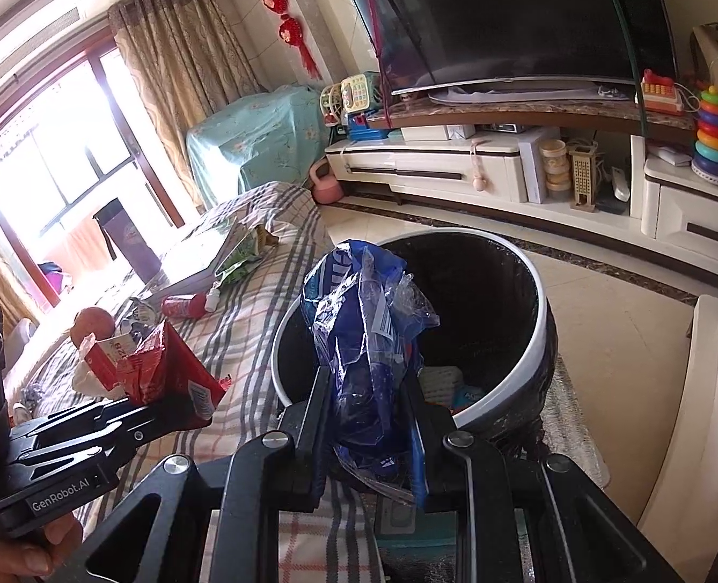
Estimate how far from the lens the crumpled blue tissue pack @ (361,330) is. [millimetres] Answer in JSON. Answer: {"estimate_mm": 118}
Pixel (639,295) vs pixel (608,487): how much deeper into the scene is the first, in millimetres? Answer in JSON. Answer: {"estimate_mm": 266}
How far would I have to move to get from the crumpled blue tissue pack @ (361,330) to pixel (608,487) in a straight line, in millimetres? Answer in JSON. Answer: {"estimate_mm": 627}
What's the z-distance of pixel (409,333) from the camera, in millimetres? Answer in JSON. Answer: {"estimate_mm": 121}
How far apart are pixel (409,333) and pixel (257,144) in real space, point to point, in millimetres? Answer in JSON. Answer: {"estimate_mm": 1868}
